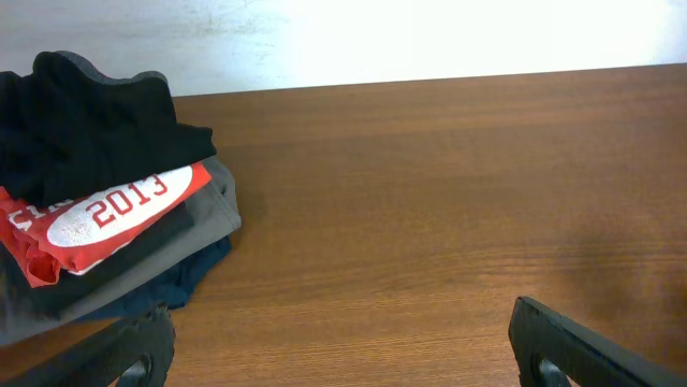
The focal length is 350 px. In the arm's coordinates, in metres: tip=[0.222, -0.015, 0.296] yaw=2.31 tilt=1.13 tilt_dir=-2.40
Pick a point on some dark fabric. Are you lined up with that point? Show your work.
Dark fabric: at (167, 289)
Going straight down, the gripper lands: below the picture
Offset right in the picture ≈ -0.204 m
Offset up in the picture ≈ 0.128 m
Picture right, in the arm's axes = (cos(yaw), sin(yaw)) = (cos(2.31), sin(2.31)) = (-0.674, 0.739)
Picture up, in the arm's axes = (-sin(yaw), cos(yaw)) = (-0.739, -0.674)
Move = offset right · picture right + offset up · picture up = -0.204 · (-0.674, 0.739) + 0.128 · (-0.739, -0.674) = (0.043, -0.237) m
Goal = tip + move = (0.222, -0.015) + (0.043, -0.237) = (0.265, -0.252) m
Distance to move = √(0.043² + (-0.237)²) = 0.241 m
Lined up (within 0.02 m)? 0.241 ≥ 0.02, so no
